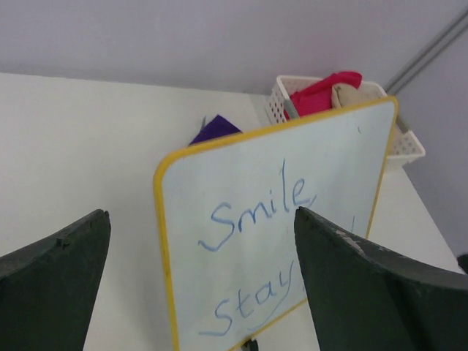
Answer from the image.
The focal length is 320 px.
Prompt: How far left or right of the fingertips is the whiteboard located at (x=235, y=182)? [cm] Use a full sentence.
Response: With respect to the gripper tips, the lateral displacement of the whiteboard located at (x=235, y=182) is 3.0 centimeters right.

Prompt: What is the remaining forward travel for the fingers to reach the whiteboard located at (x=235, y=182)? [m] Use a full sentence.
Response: Measured along the approach axis, the fingertips are short of the whiteboard located at (x=235, y=182) by 0.098 meters.

